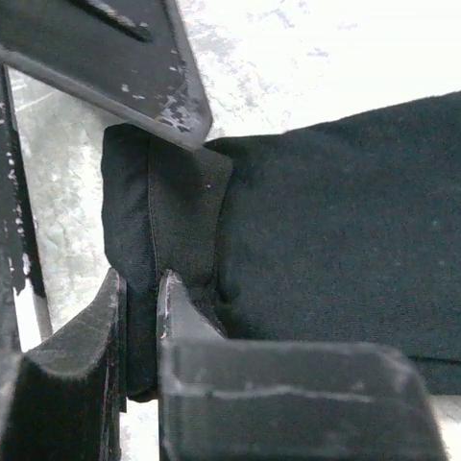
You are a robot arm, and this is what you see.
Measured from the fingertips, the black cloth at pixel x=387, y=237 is 8.3 cm away.
